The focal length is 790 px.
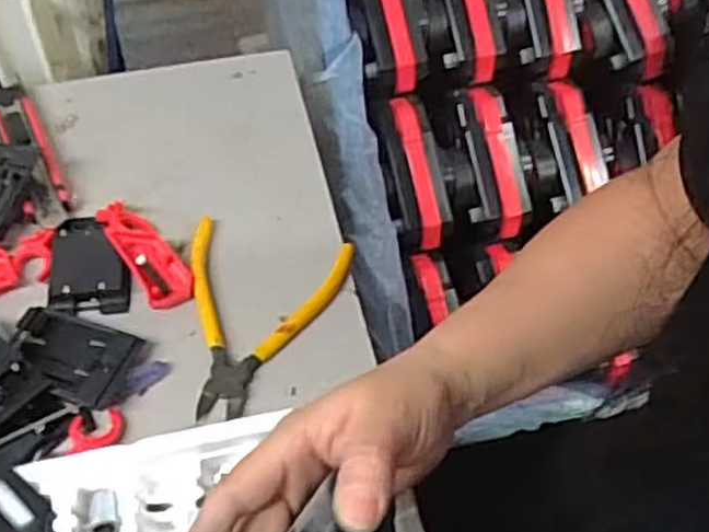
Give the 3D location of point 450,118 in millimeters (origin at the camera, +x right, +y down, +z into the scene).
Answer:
(88, -138, 744)

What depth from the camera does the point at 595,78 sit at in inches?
30.78

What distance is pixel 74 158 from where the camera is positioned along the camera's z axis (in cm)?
58.1

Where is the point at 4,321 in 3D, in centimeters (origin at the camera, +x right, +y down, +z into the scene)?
(-23.0, 3.6, 49.8)

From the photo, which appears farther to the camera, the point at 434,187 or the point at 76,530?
the point at 434,187

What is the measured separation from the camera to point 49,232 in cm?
52.2

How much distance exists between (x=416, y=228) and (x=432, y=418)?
40.8 cm

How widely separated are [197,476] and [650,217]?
0.265 metres

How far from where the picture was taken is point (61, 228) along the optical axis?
1.725 ft

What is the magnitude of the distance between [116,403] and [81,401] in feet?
0.070

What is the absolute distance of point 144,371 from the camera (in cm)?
47.4

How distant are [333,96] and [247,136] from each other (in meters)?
0.103

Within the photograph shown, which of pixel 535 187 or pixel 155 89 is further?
pixel 535 187

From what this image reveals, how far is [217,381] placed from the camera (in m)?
0.471

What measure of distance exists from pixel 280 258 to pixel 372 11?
0.296 metres

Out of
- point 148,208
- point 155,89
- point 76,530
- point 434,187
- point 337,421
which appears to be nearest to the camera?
point 337,421

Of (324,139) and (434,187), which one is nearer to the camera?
(324,139)

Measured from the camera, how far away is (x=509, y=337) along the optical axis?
0.387 m

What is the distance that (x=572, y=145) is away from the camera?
77.3 centimetres

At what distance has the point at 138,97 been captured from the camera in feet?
2.064

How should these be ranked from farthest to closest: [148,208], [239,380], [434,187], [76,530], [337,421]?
[434,187]
[148,208]
[239,380]
[76,530]
[337,421]

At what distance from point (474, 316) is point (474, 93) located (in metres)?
0.407

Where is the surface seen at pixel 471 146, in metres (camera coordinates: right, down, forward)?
(0.108, -0.113, 0.750)
